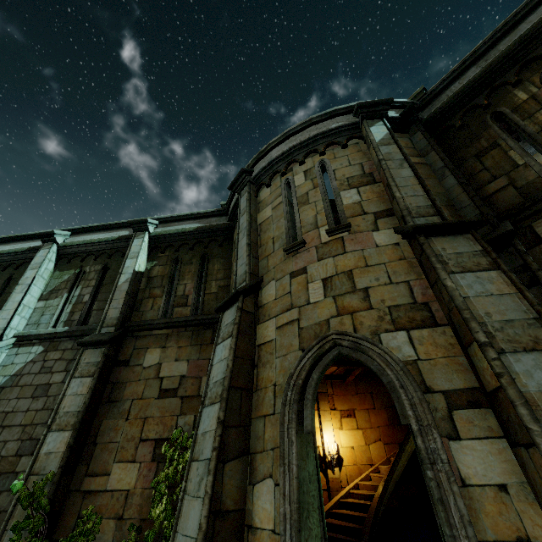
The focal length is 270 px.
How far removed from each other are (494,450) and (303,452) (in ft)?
7.42

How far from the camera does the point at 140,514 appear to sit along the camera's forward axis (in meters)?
5.17

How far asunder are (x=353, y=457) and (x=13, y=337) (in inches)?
490

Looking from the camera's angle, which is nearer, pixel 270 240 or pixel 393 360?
pixel 393 360

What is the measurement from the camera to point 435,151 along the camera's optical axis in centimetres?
627

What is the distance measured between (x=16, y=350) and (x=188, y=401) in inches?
230

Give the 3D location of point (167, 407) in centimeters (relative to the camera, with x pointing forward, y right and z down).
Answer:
(640, -245, 323)

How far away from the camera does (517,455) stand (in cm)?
281

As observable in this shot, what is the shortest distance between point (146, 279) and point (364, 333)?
7524 millimetres

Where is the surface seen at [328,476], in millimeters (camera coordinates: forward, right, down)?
(9938, 2096, 7531)

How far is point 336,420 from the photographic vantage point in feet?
37.0

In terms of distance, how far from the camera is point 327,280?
199 inches

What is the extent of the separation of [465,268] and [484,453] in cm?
222

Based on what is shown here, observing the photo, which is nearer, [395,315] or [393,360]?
[393,360]

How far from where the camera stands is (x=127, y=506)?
17.3 feet

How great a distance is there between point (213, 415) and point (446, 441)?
3251mm

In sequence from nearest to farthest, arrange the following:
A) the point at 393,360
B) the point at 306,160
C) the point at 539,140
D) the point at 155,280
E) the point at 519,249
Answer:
the point at 393,360
the point at 519,249
the point at 539,140
the point at 306,160
the point at 155,280

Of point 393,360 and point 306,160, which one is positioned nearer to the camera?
point 393,360

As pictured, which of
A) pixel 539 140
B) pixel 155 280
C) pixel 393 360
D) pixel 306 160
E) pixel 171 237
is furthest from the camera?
pixel 171 237

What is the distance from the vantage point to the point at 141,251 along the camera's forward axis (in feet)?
30.5

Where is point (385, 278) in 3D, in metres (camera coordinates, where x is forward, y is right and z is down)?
(4.62, 1.96, 0.12)

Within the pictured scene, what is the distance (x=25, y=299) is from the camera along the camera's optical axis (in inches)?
345

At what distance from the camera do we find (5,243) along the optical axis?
11.0 m
